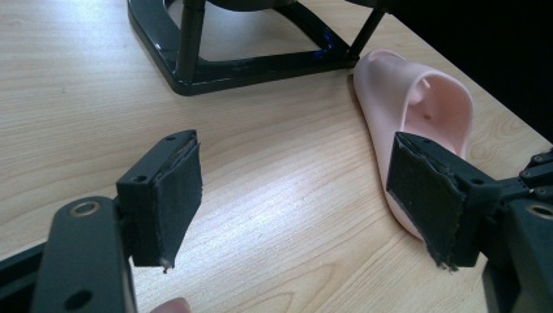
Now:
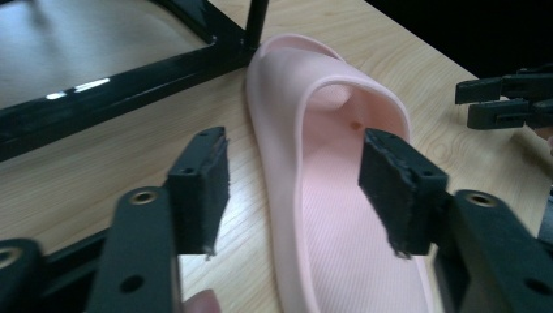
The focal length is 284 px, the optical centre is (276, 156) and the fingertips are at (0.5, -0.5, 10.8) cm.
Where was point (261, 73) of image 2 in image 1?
[371, 69]
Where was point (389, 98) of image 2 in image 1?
[463, 93]
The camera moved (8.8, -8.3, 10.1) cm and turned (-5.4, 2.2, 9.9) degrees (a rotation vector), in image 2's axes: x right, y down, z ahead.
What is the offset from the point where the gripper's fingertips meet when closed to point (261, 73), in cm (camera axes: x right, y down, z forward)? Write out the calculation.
Same point in image 1: (371, 69)
Lens distortion: small
Corrected for the turn = (371, 69) rotated by (5.4, -2.2, -9.9) degrees = (343, 25)
Disparity in x = 343 - 261 = 82 px
Pixels from centre = 343 - 276 = 67 px
Depth = (focal length × move right - pixels from centre × move ahead) / disparity = (284 × 8.8 - 67 × 10.1) / 82 = (2499.2 - 676.7) / 82 = 1822.5 / 82 = 22.2 cm
Right of the camera = (x - centre x) × depth / focal length = (261 - 276) × 22.2 / 284 = -1.2 cm
Down from the camera = (y - centre y) × depth / focal length = (73 - 156) × 22.2 / 284 = -6.5 cm
Offset = (right, down, depth) - fingertips = (-1.2, -6.5, 22.2) - (0.5, -0.5, 10.8) = (-1.7, -6.0, 11.4) cm
If I closed now, would that point be between the fingertips? no
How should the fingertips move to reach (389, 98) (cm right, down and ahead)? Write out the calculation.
Same point in image 1: (463, 93)
Lens distortion: small
Corrected for the turn = (463, 93) rotated by (5.4, -2.2, -9.9) degrees = (437, 35)
Disparity in y = 35 - 98 = -63 px
Pixels from centre = 35 - 156 = -121 px
Depth = (focal length × move down - pixels from centre × move ahead) / disparity = (284 × (-8.3) - (-121) × 10.1) / (-63) = (-2357.2 - (-1222.1)) / (-63) = -1135.1 / (-63) = 18.0 cm
Right of the camera = (x - centre x) × depth / focal length = (389 - 276) × 18.0 / 284 = 7.2 cm
Down from the camera = (y - centre y) × depth / focal length = (98 - 156) × 18.0 / 284 = -3.7 cm
Offset = (right, down, depth) - fingertips = (7.2, -3.7, 18.0) - (0.5, -0.5, 10.8) = (6.7, -3.2, 7.2) cm
If I closed now, would that point be between the fingertips? no
